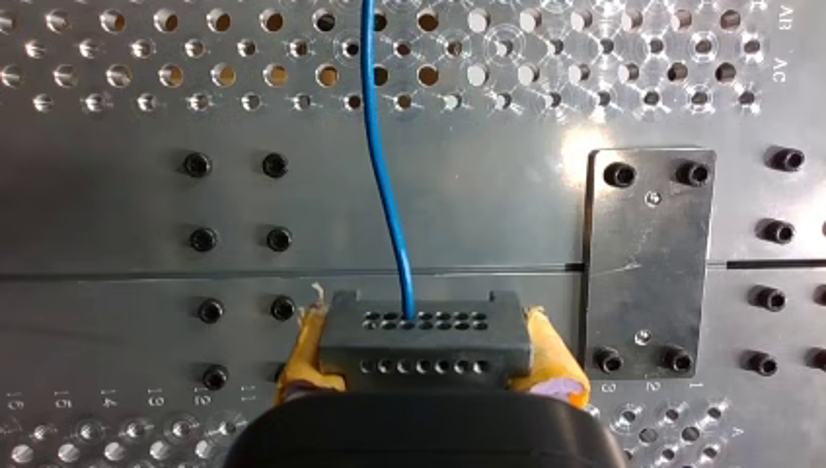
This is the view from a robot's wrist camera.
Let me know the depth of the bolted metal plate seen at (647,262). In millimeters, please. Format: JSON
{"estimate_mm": 249}
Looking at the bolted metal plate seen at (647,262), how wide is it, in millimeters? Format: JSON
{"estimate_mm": 51}
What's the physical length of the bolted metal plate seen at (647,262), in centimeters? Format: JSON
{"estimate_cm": 10.0}
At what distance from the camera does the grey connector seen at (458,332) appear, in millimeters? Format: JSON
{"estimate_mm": 115}
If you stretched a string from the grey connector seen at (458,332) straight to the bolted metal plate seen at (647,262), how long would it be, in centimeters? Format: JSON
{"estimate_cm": 16.2}
